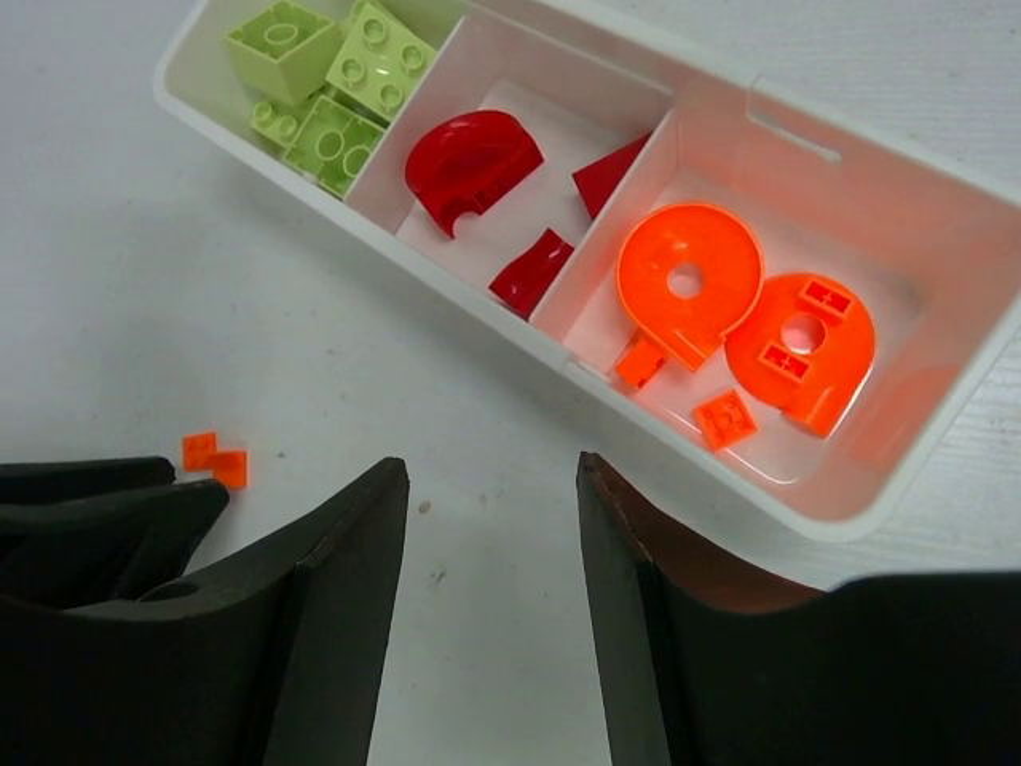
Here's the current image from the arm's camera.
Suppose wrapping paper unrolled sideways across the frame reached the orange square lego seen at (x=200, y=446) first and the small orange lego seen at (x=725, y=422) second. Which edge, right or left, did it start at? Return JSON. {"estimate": "left"}
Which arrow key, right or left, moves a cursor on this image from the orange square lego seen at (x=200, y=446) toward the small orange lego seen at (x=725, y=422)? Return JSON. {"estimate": "right"}
